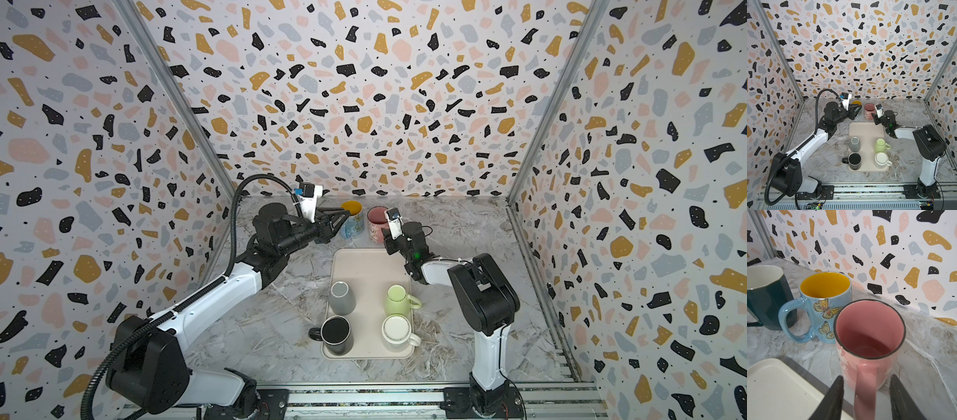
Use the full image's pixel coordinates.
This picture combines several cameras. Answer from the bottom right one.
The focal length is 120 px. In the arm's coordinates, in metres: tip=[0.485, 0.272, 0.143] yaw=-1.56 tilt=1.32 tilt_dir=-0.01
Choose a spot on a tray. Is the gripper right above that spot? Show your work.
Tray: at (765, 388)
Where the gripper would land: (864, 386)
Gap right in the image ≈ -0.153 m
Gap up in the image ≈ 0.034 m
Image right, in the arm's axes = (cos(yaw), sin(yaw)) = (cos(-1.56), sin(-1.56)) = (0.011, -1.000)
Image up, in the arm's axes = (-sin(yaw), cos(yaw)) = (1.000, 0.011)
Move = gap right × image right + gap up × image up = -0.153 × (0.011, -1.000) + 0.034 × (1.000, 0.011) = (0.032, 0.153) m
Goal = tip + move = (0.485, 0.272) + (0.032, 0.153) = (0.517, 0.425) m
Length of the move = √(0.032² + 0.153²) = 0.156 m
Lined up (within 0.02 m)? 0.156 ≥ 0.02, so no
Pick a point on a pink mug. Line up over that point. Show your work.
Pink mug: at (868, 328)
Where the gripper would land: (864, 386)
Gap right in the image ≈ 0.008 m
Gap up in the image ≈ 0.091 m
Image right, in the arm's axes = (cos(yaw), sin(yaw)) = (cos(-1.56), sin(-1.56)) = (0.011, -1.000)
Image up, in the arm's axes = (-sin(yaw), cos(yaw)) = (1.000, 0.011)
Move = gap right × image right + gap up × image up = 0.008 × (0.011, -1.000) + 0.091 × (1.000, 0.011) = (0.091, -0.007) m
Goal = tip + move = (0.485, 0.272) + (0.091, -0.007) = (0.576, 0.265) m
Length of the move = √(0.091² + (-0.007)²) = 0.091 m
Lined up already (within 0.02 m)? 0.091 ≥ 0.02, so no
